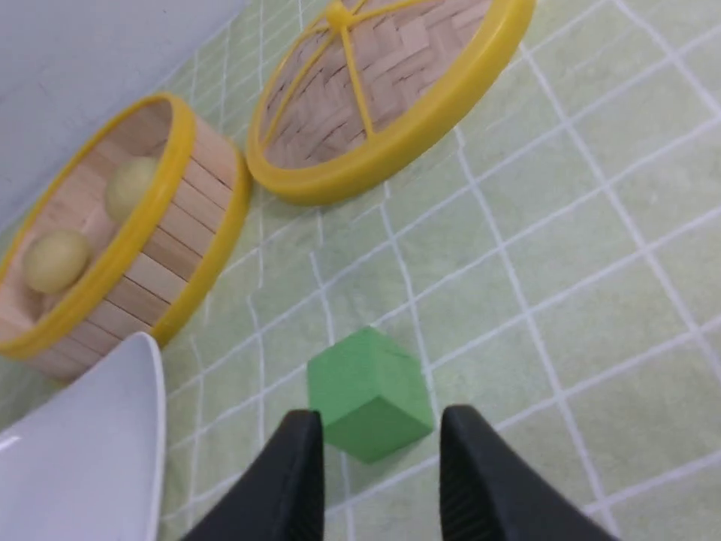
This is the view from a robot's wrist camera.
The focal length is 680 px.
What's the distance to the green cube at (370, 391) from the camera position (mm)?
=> Around 246 mm.
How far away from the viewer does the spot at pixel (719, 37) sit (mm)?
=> 277 mm or so.
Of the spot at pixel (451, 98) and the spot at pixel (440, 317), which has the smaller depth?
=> The spot at pixel (440, 317) is nearer the lens.
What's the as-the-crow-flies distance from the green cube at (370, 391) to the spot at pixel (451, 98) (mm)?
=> Looks like 178 mm.
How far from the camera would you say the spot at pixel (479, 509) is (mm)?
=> The depth is 87 mm.
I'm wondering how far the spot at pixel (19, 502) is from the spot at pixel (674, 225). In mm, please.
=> Around 425 mm, point to point.
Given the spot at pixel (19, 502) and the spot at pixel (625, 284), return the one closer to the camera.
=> The spot at pixel (625, 284), by the look of it.
